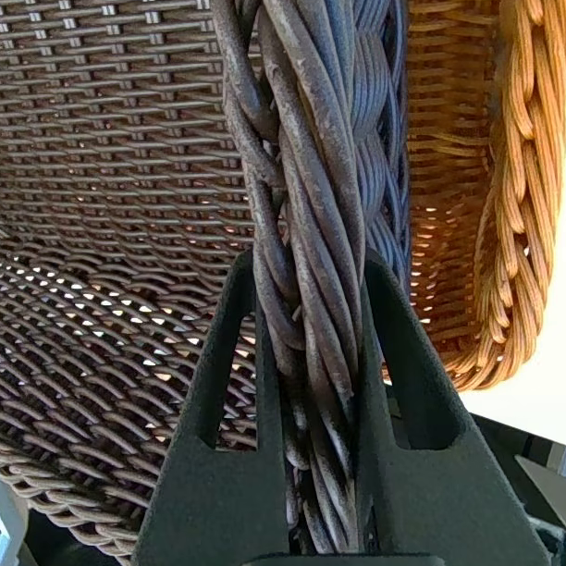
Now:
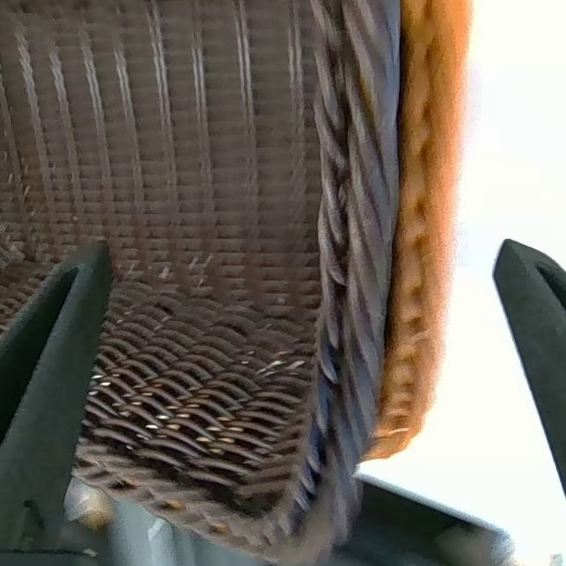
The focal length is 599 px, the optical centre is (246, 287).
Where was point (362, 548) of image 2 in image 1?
hidden
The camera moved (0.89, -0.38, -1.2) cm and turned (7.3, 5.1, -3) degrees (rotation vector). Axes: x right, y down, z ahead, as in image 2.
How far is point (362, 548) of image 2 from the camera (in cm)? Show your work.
Same point in image 1: hidden, so can't triangulate
Depth by eye ≈ 34.8 cm
